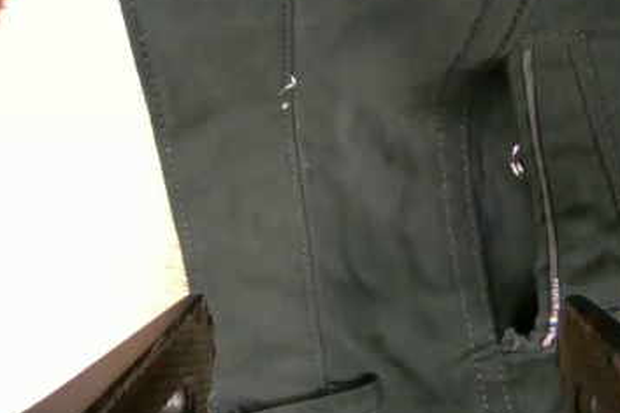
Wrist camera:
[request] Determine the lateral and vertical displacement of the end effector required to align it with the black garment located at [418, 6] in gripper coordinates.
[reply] 0.3 inches to the right and 1.7 inches up
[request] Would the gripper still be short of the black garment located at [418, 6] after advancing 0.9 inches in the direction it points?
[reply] Yes
